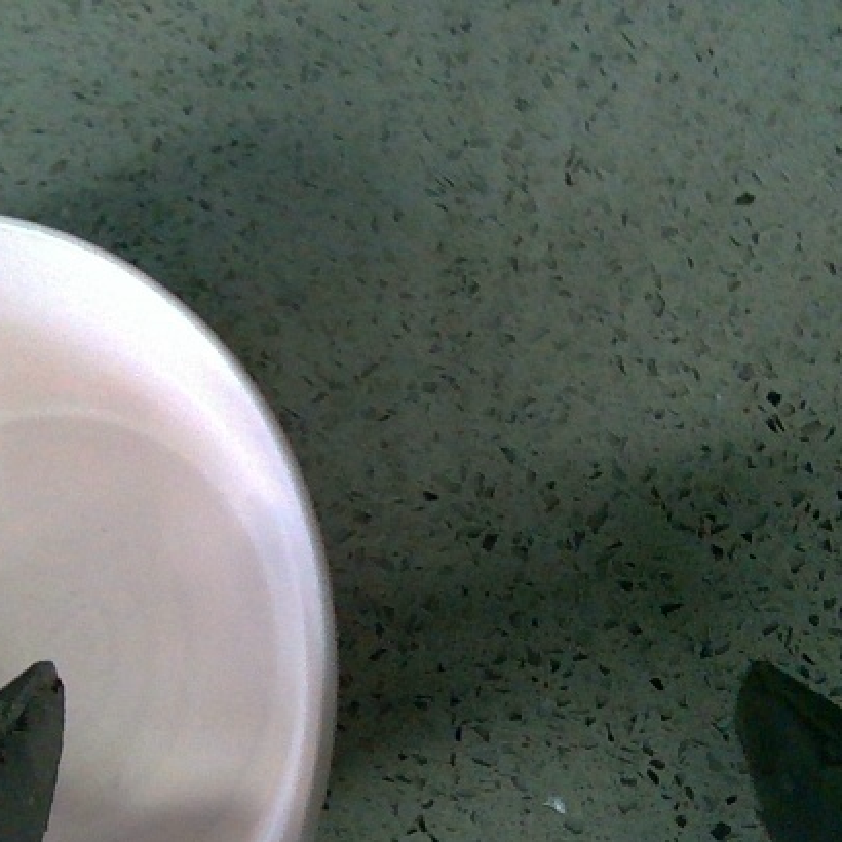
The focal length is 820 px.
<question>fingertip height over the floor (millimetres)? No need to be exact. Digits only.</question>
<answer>27</answer>
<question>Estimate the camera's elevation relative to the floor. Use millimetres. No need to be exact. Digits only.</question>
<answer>130</answer>
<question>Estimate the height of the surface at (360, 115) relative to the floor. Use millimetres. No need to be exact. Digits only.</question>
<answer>0</answer>
